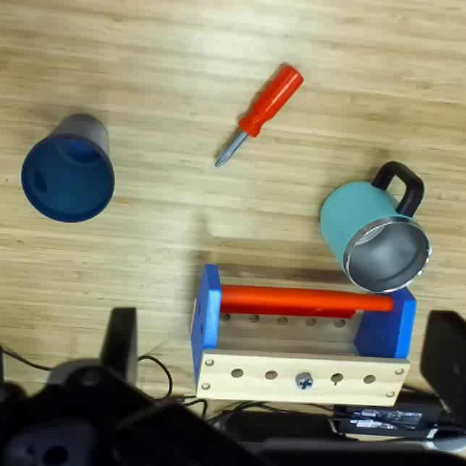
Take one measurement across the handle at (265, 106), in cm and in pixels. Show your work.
Real size ≈ 8.1 cm
Edges: (246, 131), (296, 70)
Apparent size = √((296 - 246)² + (131 - 70)²) = 79 px
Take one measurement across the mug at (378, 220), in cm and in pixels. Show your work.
Real size ≈ 13.2 cm
Edges: (358, 181), (410, 281)
Apparent size = √((410 - 358)² + (281 - 181)²) = 113 px
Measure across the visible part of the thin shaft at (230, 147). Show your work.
Real size ≈ 5.1 cm
Edges: (216, 166), (244, 131)
Apparent size = √((244 - 216)² + (166 - 131)²) = 45 px
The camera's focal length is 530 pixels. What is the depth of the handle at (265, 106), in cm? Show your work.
Distance = focal length · real size / apparent size = 530 · 8.1 / 79 = 54.3 cm
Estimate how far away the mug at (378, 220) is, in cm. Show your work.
Distance = focal length · real size / apparent size = 530 · 13.2 / 113 = 61.9 cm
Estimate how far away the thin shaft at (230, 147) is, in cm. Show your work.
Distance = focal length · real size / apparent size = 530 · 5.1 / 45 = 60.1 cm
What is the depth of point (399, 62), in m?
0.58
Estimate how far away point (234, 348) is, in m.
0.71
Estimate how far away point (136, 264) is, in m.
0.70
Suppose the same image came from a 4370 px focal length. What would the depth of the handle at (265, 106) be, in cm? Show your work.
Distance = focal length · real size / apparent size = 4370 · 8.1 / 79 = 448.1 cm
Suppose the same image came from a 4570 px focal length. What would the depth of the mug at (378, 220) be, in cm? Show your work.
Distance = focal length · real size / apparent size = 4570 · 13.2 / 113 = 533.8 cm
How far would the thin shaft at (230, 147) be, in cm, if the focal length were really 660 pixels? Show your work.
Distance = focal length · real size / apparent size = 660 · 5.1 / 45 = 74.8 cm
